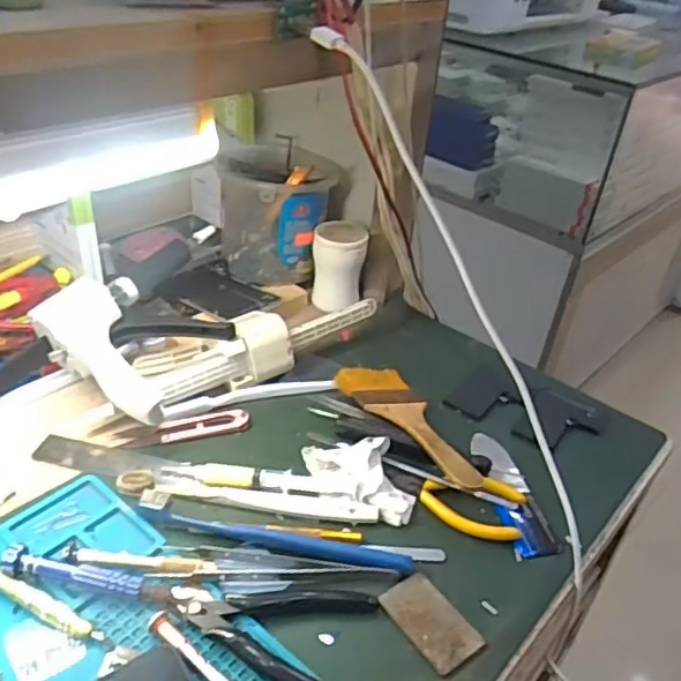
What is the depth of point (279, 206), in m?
0.64
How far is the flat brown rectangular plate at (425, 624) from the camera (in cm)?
40.1
